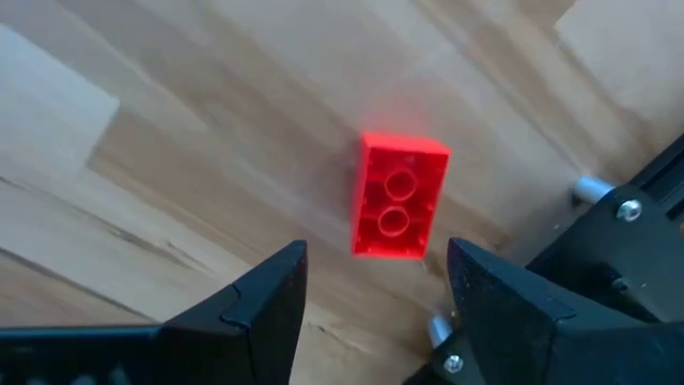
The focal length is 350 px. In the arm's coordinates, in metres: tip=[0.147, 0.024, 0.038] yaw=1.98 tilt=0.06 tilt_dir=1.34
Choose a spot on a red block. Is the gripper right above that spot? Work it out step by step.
Red block: at (398, 197)
Going straight down, the gripper lands at: (371, 207)
Gap right in the image ~ 0.010 m
Gap up in the image ~ 0.005 m
Image right, in the arm's axes = (cos(yaw), sin(yaw)) = (cos(1.98), sin(1.98)) = (-0.398, 0.917)
Image up, in the arm's axes = (-sin(yaw), cos(yaw)) = (-0.917, -0.398)
Move = gap right * image right + gap up * image up = 0.010 * (-0.398, 0.917) + 0.005 * (-0.917, -0.398) = (-0.009, 0.007) m
Goal = tip + move = (0.147, 0.024) + (-0.009, 0.007) = (0.138, 0.031) m
Length of the move = sqrt((-0.009)**2 + 0.007**2) = 0.011 m
Lined up (within 0.02 m)? 0.011 < 0.02, so yes
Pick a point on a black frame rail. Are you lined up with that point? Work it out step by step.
Black frame rail: at (619, 246)
Going straight down, the gripper lands at: (371, 207)
Gap right in the image ~ 0.113 m
Gap up in the image ~ -0.023 m
Image right, in the arm's axes = (cos(yaw), sin(yaw)) = (cos(1.98), sin(1.98)) = (-0.398, 0.917)
Image up, in the arm's axes = (-sin(yaw), cos(yaw)) = (-0.917, -0.398)
Move = gap right * image right + gap up * image up = 0.113 * (-0.398, 0.917) + (-0.023) * (-0.917, -0.398) = (-0.024, 0.113) m
Goal = tip + move = (0.147, 0.024) + (-0.024, 0.113) = (0.123, 0.137) m
Length of the move = sqrt((-0.024)**2 + 0.113**2) = 0.116 m
Lined up (within 0.02 m)? 0.116 >= 0.02, so no
